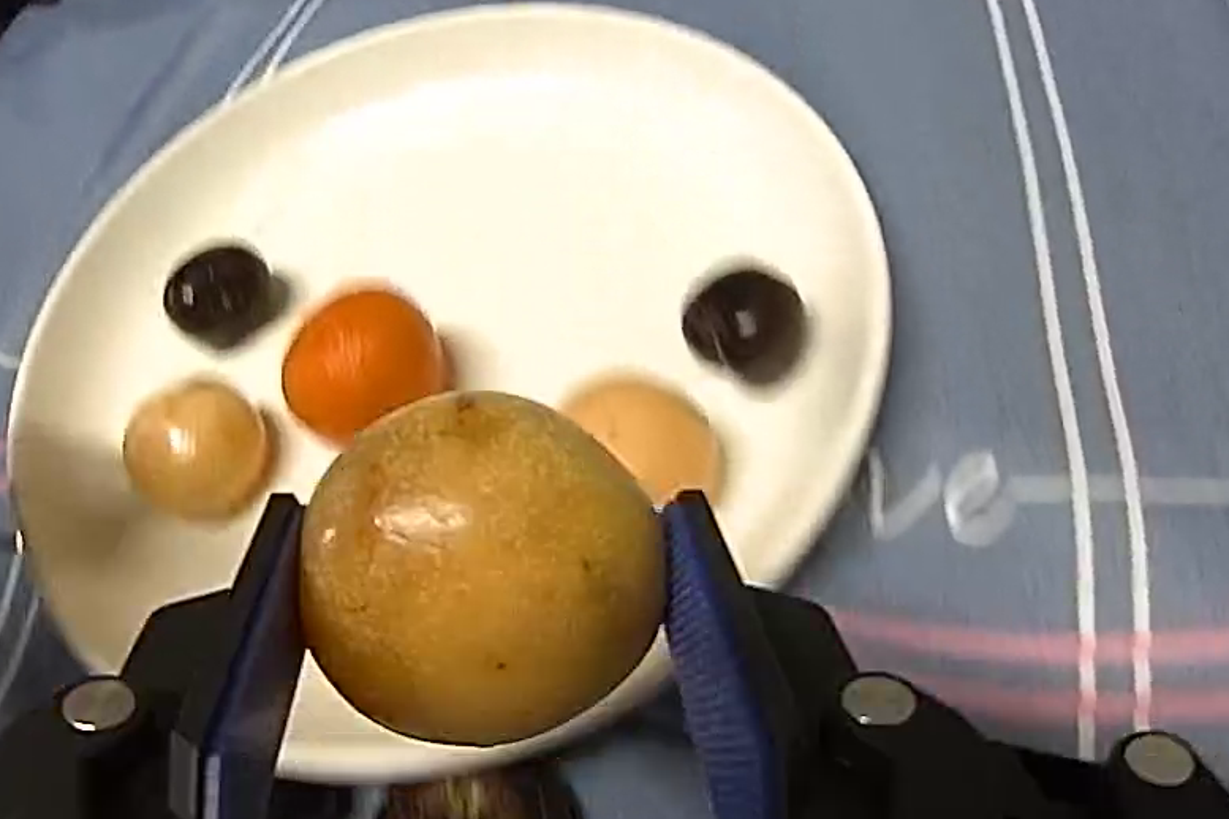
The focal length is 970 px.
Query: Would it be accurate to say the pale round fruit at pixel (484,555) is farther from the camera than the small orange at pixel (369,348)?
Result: No.
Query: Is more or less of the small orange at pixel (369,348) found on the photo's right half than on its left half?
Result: Less.
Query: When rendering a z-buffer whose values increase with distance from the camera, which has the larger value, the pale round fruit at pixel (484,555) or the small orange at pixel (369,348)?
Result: The small orange.
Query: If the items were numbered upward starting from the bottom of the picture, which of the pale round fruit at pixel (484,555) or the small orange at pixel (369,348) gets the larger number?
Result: The small orange.
